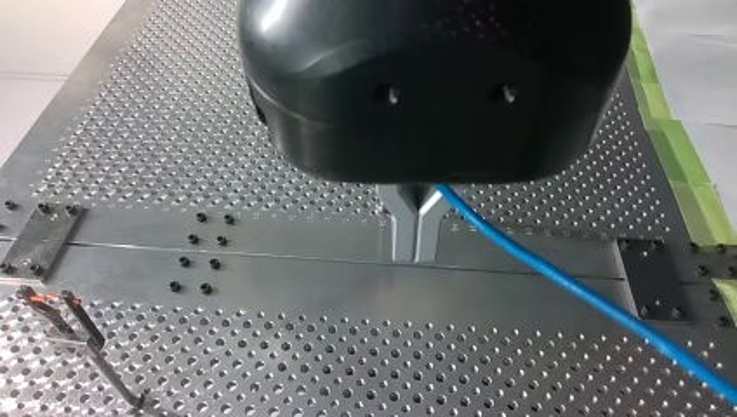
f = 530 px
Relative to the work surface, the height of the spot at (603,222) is 0.000 meters.
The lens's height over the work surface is 0.439 meters.
